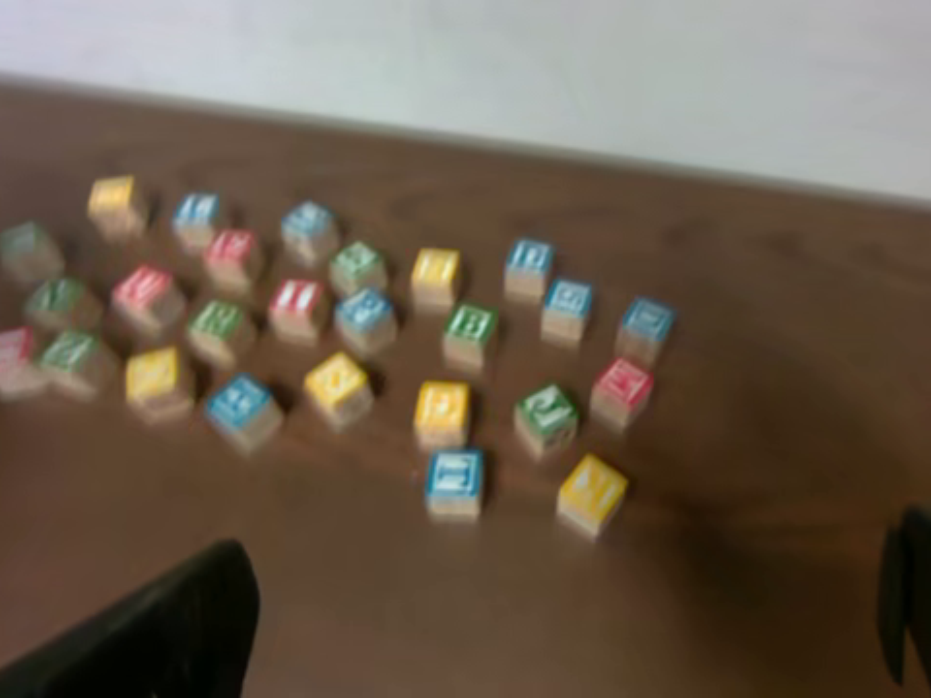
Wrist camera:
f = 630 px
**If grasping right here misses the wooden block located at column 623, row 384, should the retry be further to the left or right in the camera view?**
right

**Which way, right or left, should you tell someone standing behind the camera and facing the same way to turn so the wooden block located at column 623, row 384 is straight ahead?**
right

